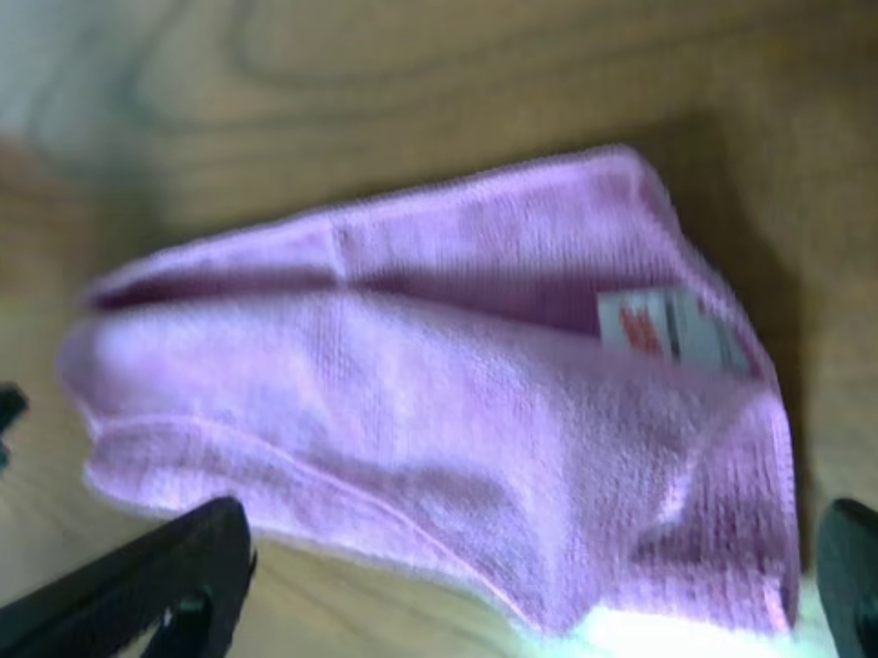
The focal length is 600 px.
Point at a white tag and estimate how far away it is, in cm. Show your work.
Pixel: (659, 322)
Edge pixels: (598, 308), (736, 336)
Apparent size = sqrt((736 - 598)**2 + (336 - 308)**2) = 141 px
Actual size ~ 3.7 cm
Depth = focal length * actual size / apparent size = 600 * 3.7 / 141 = 15.7 cm
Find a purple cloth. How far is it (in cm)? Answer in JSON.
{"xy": [341, 366], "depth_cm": 20.7}
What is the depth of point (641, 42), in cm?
15.7
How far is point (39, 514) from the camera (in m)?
0.388
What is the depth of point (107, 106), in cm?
30.5
